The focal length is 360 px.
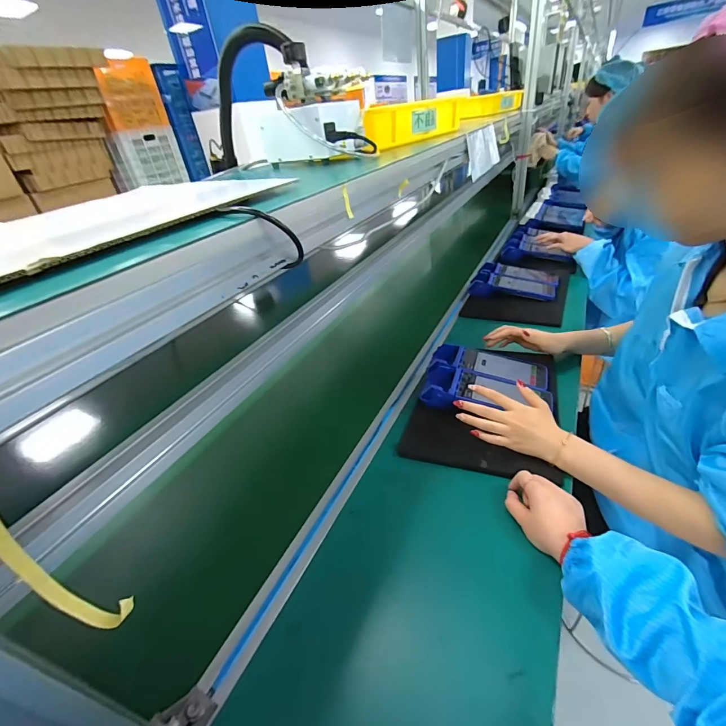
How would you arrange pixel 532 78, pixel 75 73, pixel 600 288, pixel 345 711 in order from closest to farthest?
pixel 345 711 → pixel 600 288 → pixel 532 78 → pixel 75 73

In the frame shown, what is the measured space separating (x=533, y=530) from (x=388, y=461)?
0.237 m

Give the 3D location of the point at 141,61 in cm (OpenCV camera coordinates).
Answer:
(-121.6, -165.8, 198.1)

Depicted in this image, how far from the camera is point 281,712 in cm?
37.6

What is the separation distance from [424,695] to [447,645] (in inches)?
2.02

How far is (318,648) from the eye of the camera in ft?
1.372

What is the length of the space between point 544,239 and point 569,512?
945 millimetres

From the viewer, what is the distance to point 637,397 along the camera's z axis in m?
0.656

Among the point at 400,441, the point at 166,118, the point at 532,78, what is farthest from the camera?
the point at 166,118

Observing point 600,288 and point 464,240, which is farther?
point 464,240

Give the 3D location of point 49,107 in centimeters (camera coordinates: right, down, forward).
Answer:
(-143.5, -117.1, 165.2)

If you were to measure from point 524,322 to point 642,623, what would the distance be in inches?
28.30

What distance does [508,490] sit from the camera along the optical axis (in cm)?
53.0

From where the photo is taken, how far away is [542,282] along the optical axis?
1022 mm

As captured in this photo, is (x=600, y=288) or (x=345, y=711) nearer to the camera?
(x=345, y=711)

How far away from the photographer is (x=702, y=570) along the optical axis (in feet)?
1.744

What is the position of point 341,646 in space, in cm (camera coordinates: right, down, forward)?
(-2.5, 32.9, 41.9)

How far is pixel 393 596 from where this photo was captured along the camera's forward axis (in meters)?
0.452

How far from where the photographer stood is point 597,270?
107.6 centimetres

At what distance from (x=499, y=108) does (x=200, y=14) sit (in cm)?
166.4

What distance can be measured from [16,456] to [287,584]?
411mm

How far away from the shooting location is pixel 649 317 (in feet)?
2.089

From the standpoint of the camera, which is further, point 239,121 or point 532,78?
point 532,78
